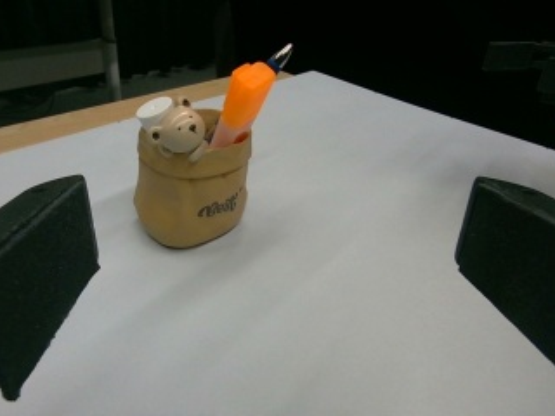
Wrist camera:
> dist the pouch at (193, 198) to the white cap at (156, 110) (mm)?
60 millimetres
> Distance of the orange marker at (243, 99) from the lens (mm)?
214 millimetres
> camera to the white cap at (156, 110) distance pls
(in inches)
9.0 inches
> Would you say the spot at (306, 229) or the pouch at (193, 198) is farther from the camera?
the spot at (306, 229)
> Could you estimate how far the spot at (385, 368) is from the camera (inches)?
8.5 inches
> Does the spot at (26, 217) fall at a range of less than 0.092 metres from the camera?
yep
